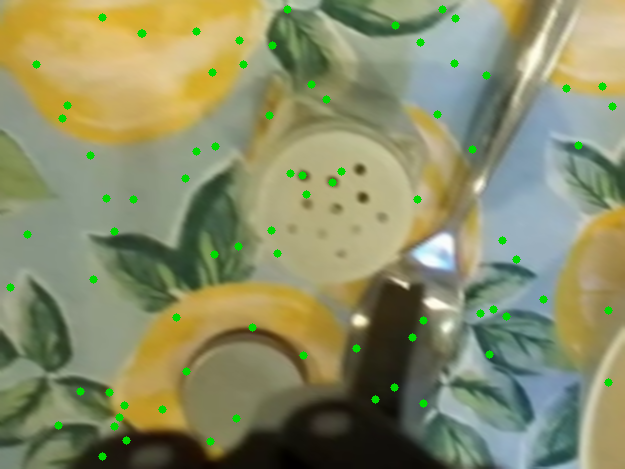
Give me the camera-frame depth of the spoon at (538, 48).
The estimated depth of the spoon at (538, 48) from the camera is 340 millimeters.

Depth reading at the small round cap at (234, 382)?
The small round cap at (234, 382) is at a depth of 369 millimeters.

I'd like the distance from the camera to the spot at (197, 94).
The spot at (197, 94) has a depth from the camera of 348 millimeters.

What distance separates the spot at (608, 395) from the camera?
The camera sees the spot at (608, 395) at a depth of 350 millimeters.

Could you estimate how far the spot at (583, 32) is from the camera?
Seen from the camera, the spot at (583, 32) lies at a depth of 342 millimeters.

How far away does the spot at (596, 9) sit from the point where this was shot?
The depth of the spot at (596, 9) is 340 millimeters.

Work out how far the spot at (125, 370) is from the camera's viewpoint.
The scene depth at the spot at (125, 370) is 373 millimeters.

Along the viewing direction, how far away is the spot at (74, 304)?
In camera coordinates, the spot at (74, 304) has a depth of 367 millimeters.

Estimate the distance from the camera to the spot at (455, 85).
The spot at (455, 85) appears at a camera distance of 347 millimeters.

